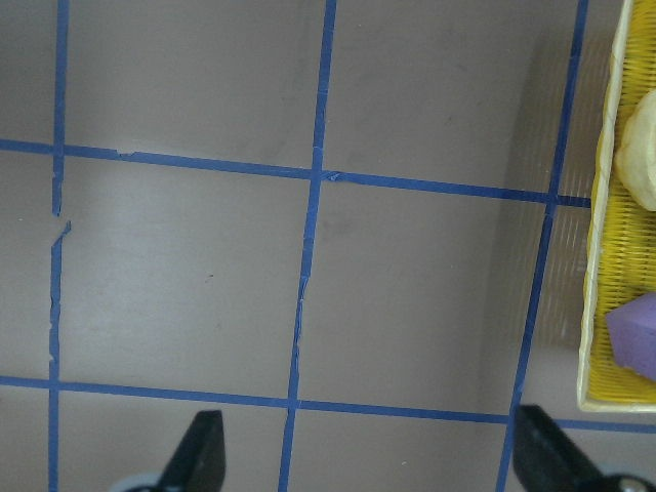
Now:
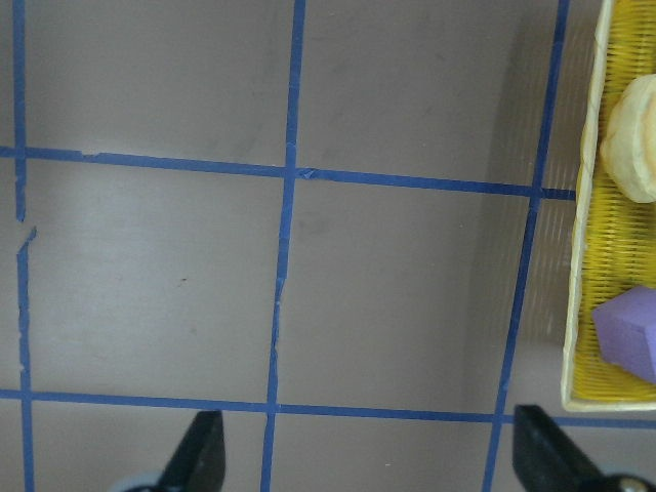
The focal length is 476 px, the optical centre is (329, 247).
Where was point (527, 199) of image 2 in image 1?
[543, 205]
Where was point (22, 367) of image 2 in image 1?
[51, 357]
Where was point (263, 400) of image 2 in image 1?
[285, 395]
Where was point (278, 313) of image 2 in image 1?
[300, 310]
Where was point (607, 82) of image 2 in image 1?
[622, 95]
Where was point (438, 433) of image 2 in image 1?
[453, 432]
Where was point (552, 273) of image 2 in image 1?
[567, 277]
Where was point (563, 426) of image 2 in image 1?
[574, 429]
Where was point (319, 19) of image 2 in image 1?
[348, 30]
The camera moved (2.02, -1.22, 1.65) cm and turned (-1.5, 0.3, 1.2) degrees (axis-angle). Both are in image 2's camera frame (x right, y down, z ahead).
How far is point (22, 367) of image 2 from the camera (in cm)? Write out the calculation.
Same point in image 1: (51, 357)
Lens distortion: small
Without the rotation = (51, 357) rotated by (1.5, -0.3, -1.2) degrees = (52, 350)
Parallax in x = 52 - 22 = 30 px
Pixels from centre = 52 - 329 = -277 px
Depth = (focal length * move right - pixels from centre * move ahead) / parallax = (476 * 2.02 - (-277) * 1.65) / 30 = (961.52 - (-457.05)) / 30 = 1418.57 / 30 = 47.3 cm
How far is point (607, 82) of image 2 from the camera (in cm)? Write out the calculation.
Same point in image 1: (622, 95)
Lens distortion: small
Without the rotation = (622, 95) rotated by (1.5, -0.3, -1.2) degrees = (618, 76)
Parallax in x = 618 - 607 = 11 px
Pixels from centre = 618 - 329 = 289 px
Depth = (focal length * move right - pixels from centre * move ahead) / parallax = (476 * 2.02 - 289 * 1.65) / 11 = (961.52 - 476.85) / 11 = 484.67 / 11 = 44.1 cm
